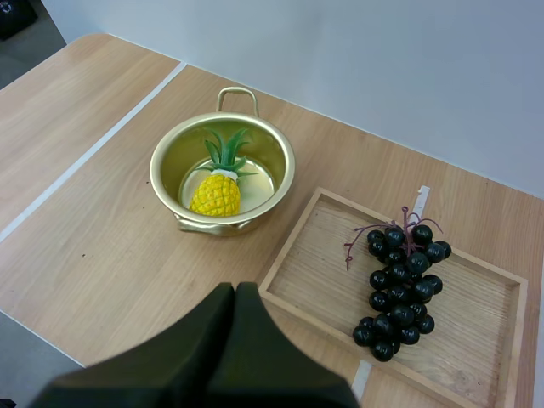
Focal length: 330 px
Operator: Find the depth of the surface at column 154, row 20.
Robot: 542 millimeters from the camera.
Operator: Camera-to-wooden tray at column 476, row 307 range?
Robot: About 363 millimeters.
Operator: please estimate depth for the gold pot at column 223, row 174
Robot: It's 397 millimeters away.
